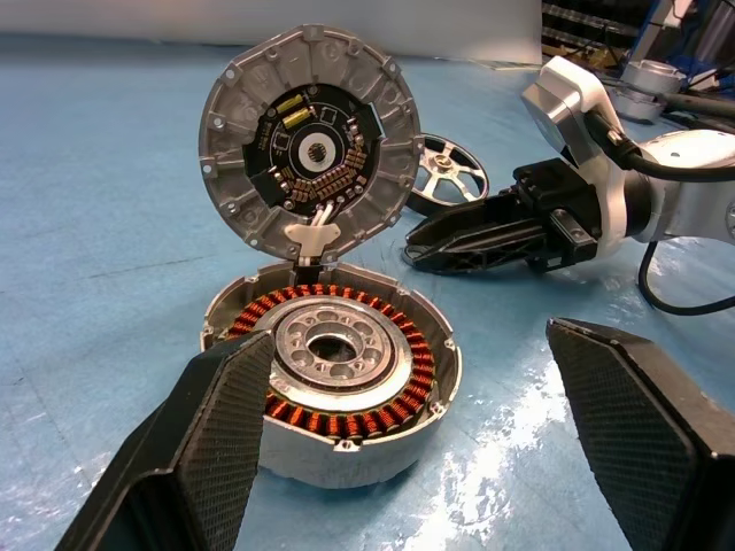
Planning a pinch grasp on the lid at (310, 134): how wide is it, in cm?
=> 8.3 centimeters
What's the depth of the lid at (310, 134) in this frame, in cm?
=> 16.9 centimeters
